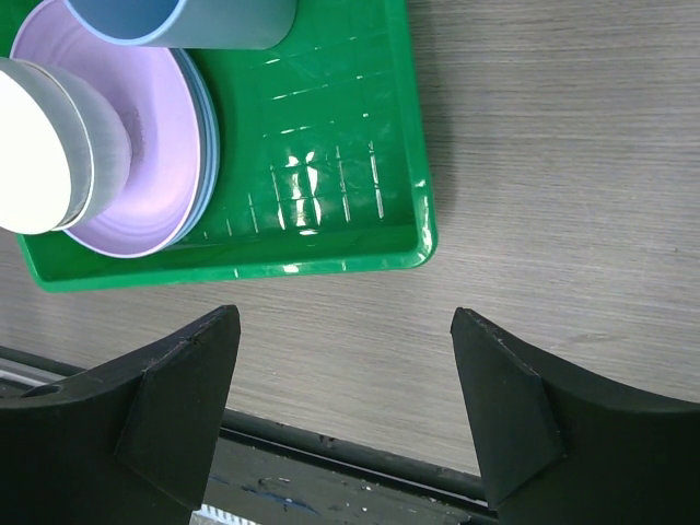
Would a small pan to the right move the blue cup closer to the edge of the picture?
yes
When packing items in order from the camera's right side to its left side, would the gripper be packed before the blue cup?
yes
